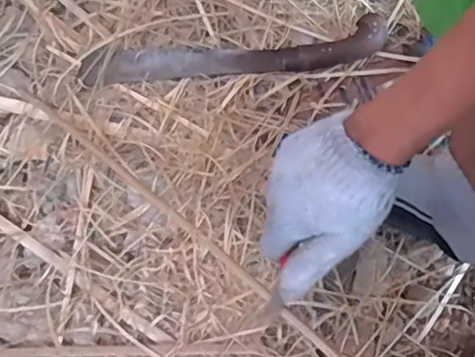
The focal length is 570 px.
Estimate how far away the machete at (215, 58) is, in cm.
74.8
